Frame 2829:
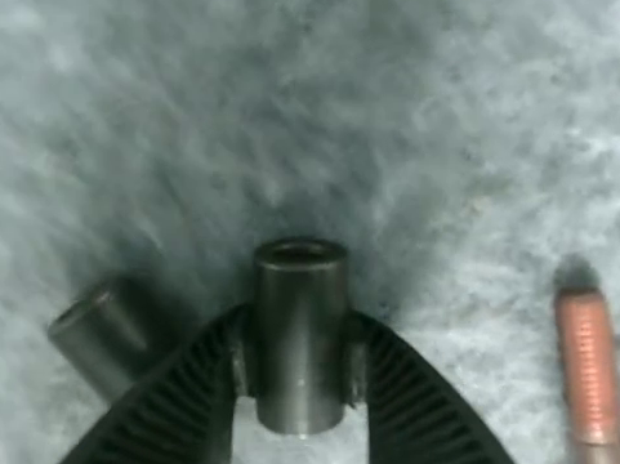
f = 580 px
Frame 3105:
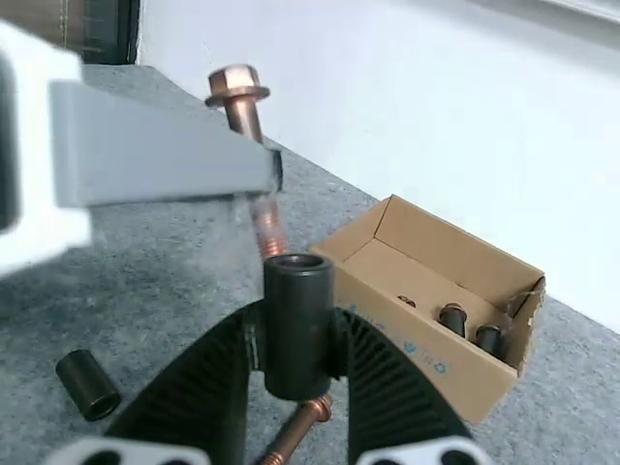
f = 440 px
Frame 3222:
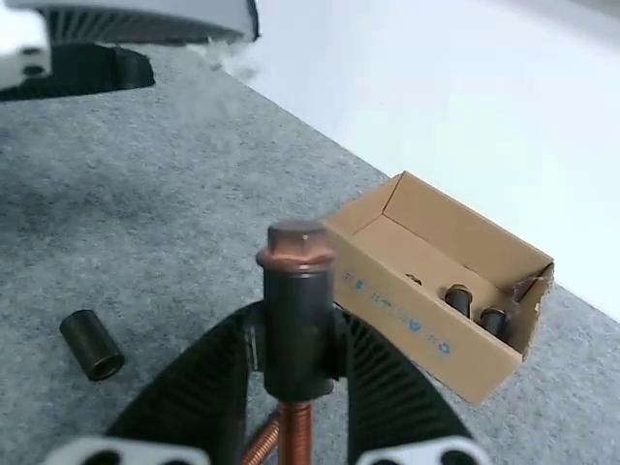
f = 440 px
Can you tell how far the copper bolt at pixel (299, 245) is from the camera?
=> 11.0 centimeters
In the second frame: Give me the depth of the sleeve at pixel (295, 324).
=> 11.0 centimeters
